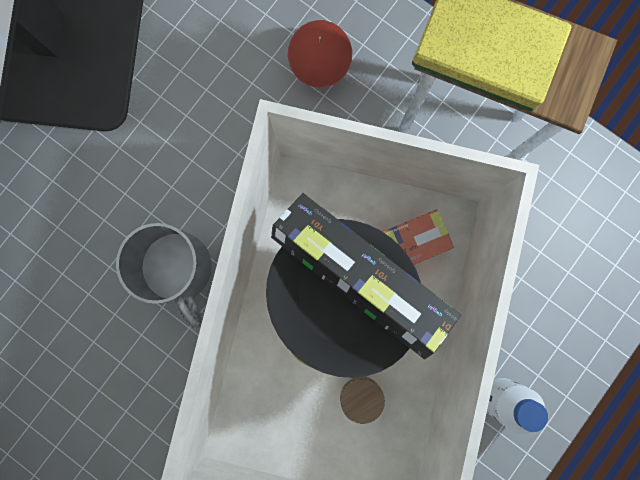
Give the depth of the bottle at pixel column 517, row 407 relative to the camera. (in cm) 58.8 cm
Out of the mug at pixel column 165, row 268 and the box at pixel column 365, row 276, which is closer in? the box
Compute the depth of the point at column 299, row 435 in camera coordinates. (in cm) 67.5 cm
